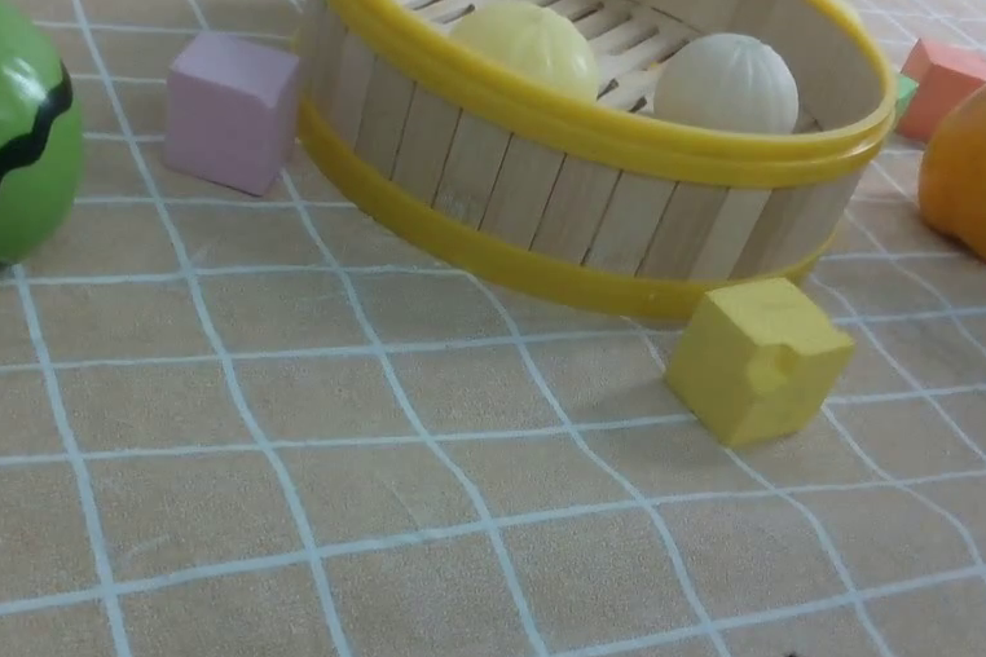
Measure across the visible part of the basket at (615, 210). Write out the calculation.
Actual size ≈ 18.4 cm
Opposite edges: (311, 157), (872, 157)
Size in the image = 872 - 311 = 561 px
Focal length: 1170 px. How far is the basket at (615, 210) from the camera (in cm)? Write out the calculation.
Depth = focal length × actual size / size in the image = 1170 × 18.4 / 561 = 38.4 cm
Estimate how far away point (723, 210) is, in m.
0.359
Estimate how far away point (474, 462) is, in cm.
31.2
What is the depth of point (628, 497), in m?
0.317
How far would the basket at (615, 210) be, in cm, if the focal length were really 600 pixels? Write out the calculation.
Depth = focal length × actual size / size in the image = 600 × 18.4 / 561 = 19.7 cm
